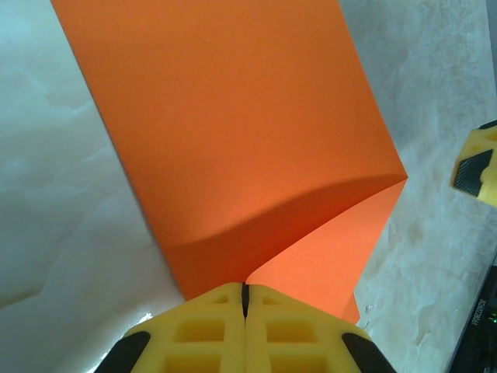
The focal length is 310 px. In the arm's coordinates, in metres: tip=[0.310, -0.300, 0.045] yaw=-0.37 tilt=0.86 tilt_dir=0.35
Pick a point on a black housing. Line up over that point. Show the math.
Black housing: pixel (483, 326)
Where the gripper would land: (196, 283)
Gap right in the image ≈ 0.361 m
Gap up in the image ≈ -0.098 m
Image right, in the arm's axes = (cos(yaw), sin(yaw)) = (cos(-0.37), sin(-0.37)) = (0.932, -0.362)
Image up, in the arm's axes = (-sin(yaw), cos(yaw)) = (0.362, 0.932)
Move = gap right · image right + gap up · image up = 0.361 · (0.932, -0.362) + (-0.098) · (0.362, 0.932) = (0.301, -0.222) m
Goal = tip + move = (0.310, -0.300) + (0.301, -0.222) = (0.611, -0.522) m
Length of the move = √(0.301² + (-0.222)²) = 0.374 m
Lined up before moving (within 0.02 m)? 0.374 ≥ 0.02, so no
